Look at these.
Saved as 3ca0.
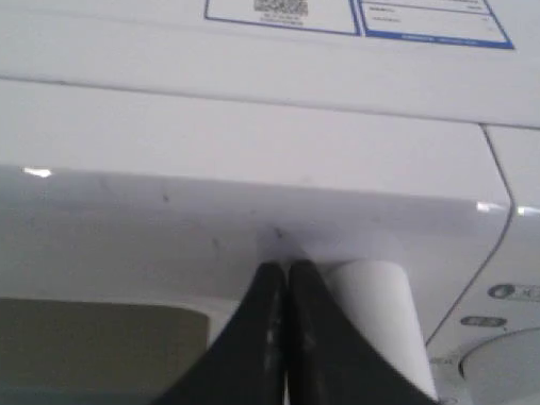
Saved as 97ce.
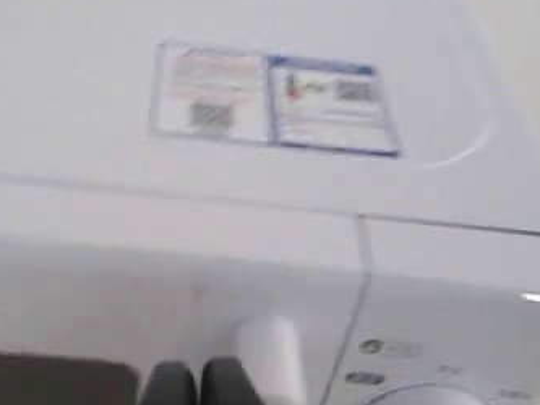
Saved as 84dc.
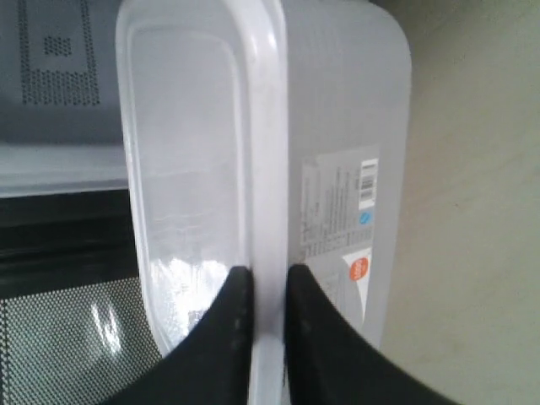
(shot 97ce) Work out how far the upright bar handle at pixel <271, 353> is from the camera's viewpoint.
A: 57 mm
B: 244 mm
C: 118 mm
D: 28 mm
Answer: B
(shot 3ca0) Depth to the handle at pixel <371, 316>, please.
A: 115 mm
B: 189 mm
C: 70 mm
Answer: A
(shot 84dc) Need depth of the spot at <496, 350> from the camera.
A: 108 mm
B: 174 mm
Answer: B
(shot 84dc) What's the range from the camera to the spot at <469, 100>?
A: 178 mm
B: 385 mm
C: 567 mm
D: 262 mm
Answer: A
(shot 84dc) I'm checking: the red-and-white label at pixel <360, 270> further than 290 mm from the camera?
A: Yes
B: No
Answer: B
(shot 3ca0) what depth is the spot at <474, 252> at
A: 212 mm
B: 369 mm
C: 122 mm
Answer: C
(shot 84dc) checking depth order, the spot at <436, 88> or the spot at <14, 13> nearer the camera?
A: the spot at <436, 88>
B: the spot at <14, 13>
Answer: A
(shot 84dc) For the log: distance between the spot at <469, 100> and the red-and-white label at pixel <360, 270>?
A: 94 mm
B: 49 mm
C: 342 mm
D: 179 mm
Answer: A
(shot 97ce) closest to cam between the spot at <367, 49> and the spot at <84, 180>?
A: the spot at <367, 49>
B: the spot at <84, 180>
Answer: B
